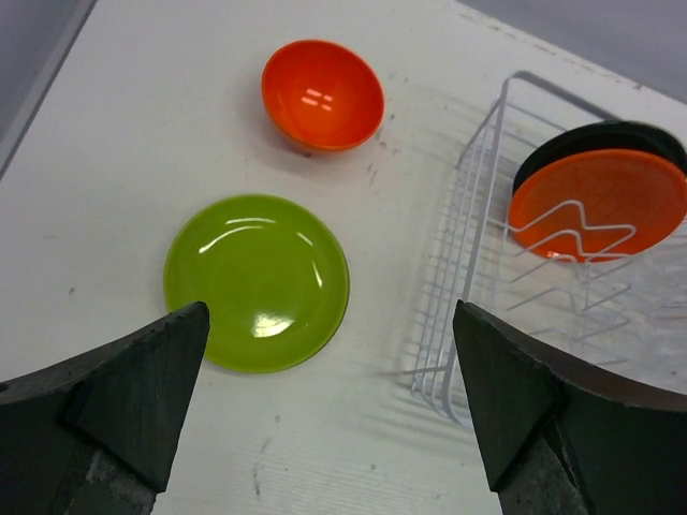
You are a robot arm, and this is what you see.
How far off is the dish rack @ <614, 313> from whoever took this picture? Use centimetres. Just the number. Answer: 46.9
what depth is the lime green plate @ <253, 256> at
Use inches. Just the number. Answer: 14.4
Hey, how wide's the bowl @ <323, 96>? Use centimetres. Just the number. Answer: 11.1
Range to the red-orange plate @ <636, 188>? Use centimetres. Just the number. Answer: 36.7
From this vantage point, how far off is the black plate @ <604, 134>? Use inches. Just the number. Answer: 14.2
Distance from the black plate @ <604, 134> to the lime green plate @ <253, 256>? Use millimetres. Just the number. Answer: 323
